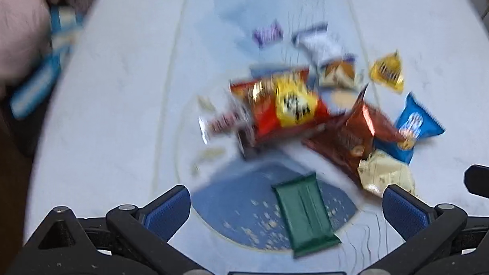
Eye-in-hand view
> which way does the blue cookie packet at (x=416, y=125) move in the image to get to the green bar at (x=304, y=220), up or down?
down
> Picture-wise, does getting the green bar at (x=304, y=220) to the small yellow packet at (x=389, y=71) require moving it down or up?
up
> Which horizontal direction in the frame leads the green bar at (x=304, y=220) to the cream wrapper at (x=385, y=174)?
right
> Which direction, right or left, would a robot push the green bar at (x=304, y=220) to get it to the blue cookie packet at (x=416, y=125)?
right
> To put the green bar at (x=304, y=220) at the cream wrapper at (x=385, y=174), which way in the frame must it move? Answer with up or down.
up
